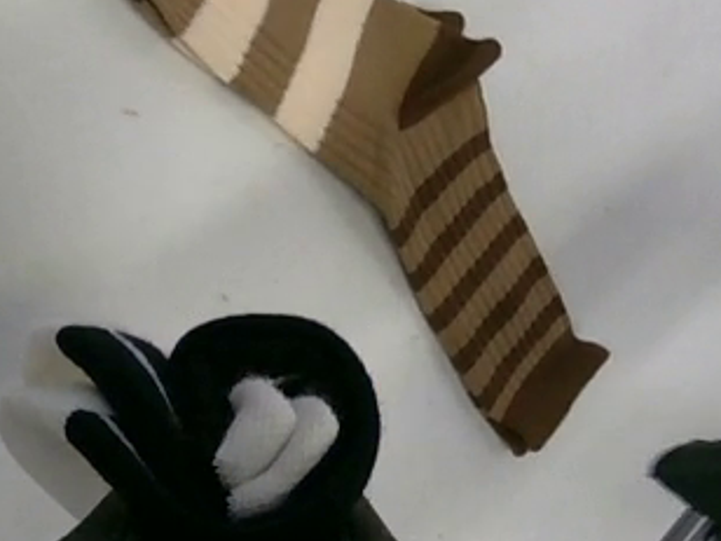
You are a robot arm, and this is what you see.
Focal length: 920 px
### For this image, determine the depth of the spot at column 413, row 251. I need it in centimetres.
40.0 centimetres

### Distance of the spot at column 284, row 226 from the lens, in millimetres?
365 millimetres

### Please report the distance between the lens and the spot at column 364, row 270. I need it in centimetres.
39.4 centimetres

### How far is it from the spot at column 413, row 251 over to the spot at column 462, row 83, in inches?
2.9 inches

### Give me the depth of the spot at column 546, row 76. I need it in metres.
0.474 metres

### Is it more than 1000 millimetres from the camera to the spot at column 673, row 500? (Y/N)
N

